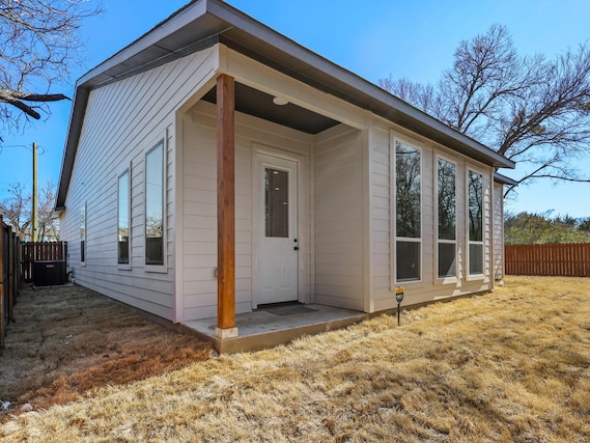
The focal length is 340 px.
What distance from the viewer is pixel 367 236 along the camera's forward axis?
4391 mm

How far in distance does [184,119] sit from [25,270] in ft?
34.9

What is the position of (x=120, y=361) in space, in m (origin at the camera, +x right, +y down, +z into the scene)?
(-1.45, 1.17, 2.85)

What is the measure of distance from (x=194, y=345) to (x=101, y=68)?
4980 millimetres

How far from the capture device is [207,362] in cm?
274

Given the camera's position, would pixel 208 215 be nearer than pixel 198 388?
No

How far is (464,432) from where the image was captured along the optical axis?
177 centimetres

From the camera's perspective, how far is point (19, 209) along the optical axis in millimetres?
21336

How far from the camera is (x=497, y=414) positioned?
1.93 metres

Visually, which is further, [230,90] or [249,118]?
[249,118]

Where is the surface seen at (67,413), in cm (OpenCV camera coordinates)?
(-134, 113, 202)

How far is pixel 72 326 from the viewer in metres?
4.32

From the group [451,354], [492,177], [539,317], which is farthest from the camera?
[492,177]

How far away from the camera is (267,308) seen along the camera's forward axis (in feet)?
14.9

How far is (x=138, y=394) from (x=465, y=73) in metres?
17.0

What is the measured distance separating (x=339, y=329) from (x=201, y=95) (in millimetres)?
2981

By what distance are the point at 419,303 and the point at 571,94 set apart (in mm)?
12685

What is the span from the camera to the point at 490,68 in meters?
14.0

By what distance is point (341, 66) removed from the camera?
149 inches

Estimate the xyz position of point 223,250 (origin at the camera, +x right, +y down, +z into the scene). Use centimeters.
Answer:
(-62, 25, 294)

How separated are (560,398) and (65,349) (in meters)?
4.10

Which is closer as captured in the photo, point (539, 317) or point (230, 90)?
point (230, 90)

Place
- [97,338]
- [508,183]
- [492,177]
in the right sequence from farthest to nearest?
[508,183]
[492,177]
[97,338]
